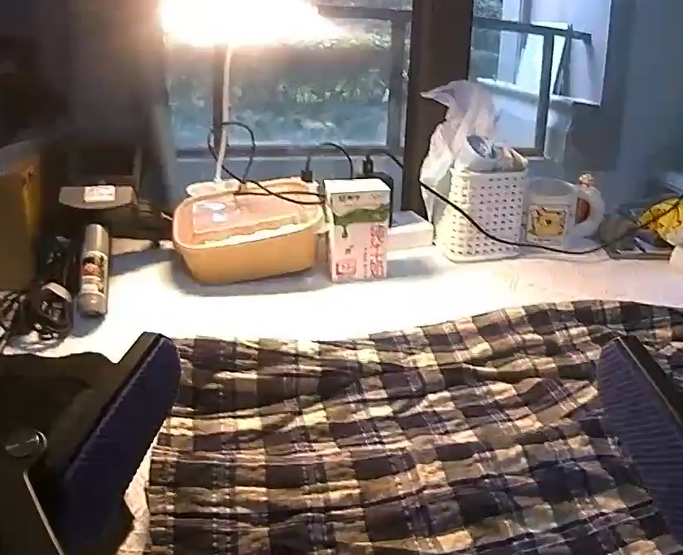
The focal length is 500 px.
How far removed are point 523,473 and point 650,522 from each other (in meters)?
0.082

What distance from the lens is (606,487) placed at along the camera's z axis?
241 millimetres

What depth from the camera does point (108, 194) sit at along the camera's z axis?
1.545 ft

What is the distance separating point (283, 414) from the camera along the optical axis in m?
0.352

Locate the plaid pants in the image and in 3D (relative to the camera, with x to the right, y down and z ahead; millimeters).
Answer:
(411, 457), at (37, 104, 271)

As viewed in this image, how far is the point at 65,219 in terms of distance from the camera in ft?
1.552

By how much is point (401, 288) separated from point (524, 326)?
0.155 meters

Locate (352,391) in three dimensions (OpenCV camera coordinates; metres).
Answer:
(0.007, 0.088, 0.376)

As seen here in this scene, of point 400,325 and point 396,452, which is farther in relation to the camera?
point 400,325

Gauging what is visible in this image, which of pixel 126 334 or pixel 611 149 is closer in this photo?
pixel 126 334

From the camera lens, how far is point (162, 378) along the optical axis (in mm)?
101

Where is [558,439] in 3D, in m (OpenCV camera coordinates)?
(0.128, 0.103, 0.273)

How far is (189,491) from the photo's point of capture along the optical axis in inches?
9.46

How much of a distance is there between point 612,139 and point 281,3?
7.377 ft

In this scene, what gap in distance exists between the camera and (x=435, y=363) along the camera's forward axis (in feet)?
1.320

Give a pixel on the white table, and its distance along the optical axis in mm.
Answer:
(264,303), 511 mm

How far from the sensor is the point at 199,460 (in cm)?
25.9

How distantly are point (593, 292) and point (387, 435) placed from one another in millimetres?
321

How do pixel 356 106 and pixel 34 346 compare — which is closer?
pixel 34 346
